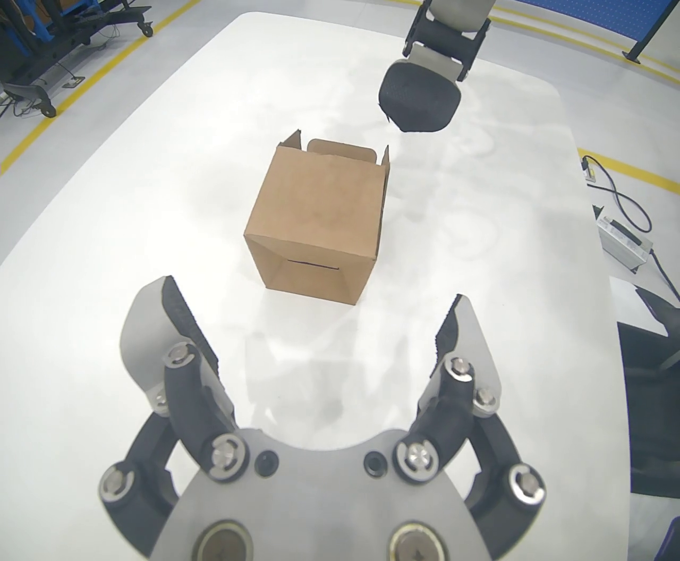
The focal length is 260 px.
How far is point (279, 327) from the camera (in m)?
0.209
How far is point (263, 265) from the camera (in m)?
0.187
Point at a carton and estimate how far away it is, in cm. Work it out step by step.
Location: (312, 230)
Edges: (255, 203), (380, 227)
Apparent span = √((380 − 255)² + (227 − 203)²) = 127 px
Actual span ≈ 8.1 cm
Distance = focal length × actual span / apparent span = 260 × 8.1 / 127 = 16.6 cm
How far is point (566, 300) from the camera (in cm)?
23.7
